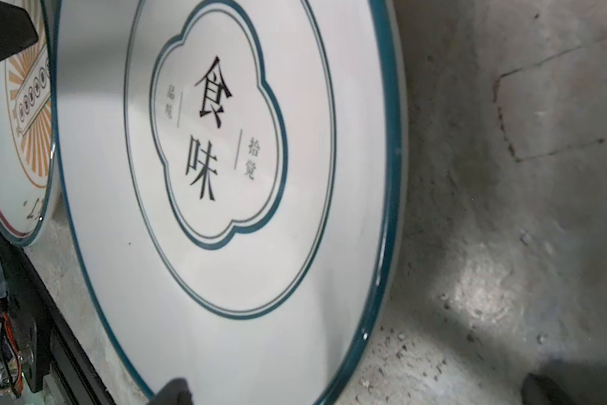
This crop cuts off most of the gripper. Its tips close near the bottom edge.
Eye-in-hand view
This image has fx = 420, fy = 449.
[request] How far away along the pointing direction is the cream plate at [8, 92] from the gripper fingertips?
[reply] The approach-axis offset between the TCP and the cream plate at [8, 92] is 9.7 inches.
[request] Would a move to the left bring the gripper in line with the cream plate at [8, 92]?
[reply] yes
